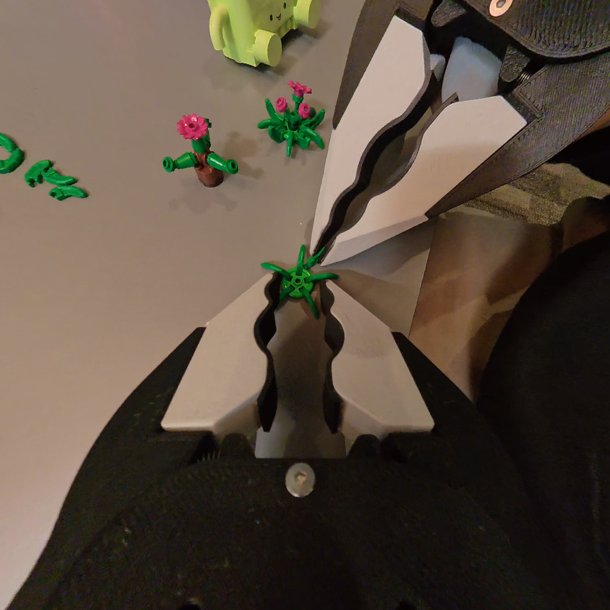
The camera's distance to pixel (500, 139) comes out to 90 millimeters.
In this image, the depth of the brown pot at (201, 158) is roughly 147 millimeters.
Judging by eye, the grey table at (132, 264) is 149 millimeters from the camera.
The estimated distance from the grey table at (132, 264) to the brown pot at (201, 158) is 73 millimeters.
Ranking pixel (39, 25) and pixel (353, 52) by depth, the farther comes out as pixel (39, 25).
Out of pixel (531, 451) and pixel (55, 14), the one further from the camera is pixel (55, 14).
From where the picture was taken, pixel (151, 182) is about 162 millimeters away.
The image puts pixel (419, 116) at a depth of 109 millimeters.
